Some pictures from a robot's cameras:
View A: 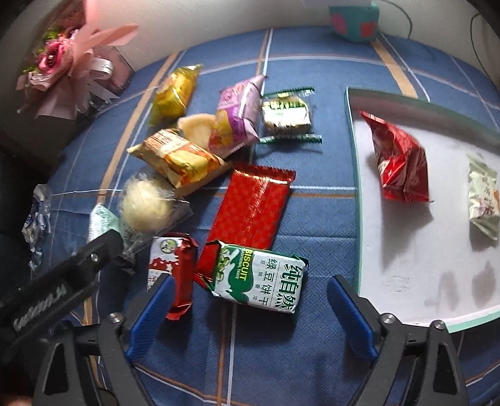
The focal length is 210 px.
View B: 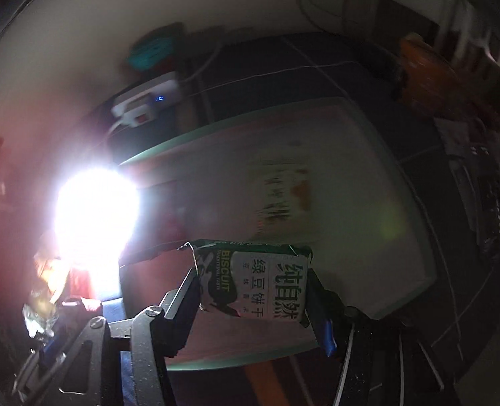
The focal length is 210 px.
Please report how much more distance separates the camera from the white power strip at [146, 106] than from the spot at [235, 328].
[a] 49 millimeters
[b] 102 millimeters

[b]

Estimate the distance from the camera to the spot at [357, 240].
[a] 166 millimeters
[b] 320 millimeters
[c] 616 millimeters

[a]

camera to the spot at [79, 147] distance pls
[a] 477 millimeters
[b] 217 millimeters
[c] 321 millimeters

[c]

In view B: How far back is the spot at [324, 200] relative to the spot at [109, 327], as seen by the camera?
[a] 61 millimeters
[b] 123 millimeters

[b]

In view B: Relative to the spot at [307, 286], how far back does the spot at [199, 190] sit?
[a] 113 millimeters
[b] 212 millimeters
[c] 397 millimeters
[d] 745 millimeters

[a]

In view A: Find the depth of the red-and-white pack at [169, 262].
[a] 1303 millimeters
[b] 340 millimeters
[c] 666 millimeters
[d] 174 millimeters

[d]

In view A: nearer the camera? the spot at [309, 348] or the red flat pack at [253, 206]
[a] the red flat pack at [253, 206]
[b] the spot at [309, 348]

[b]

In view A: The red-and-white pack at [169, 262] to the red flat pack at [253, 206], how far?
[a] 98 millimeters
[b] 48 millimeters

[a]

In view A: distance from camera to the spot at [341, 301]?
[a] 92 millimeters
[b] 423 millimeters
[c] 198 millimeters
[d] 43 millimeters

[a]

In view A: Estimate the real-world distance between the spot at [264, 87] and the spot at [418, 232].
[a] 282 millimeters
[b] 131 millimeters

[a]

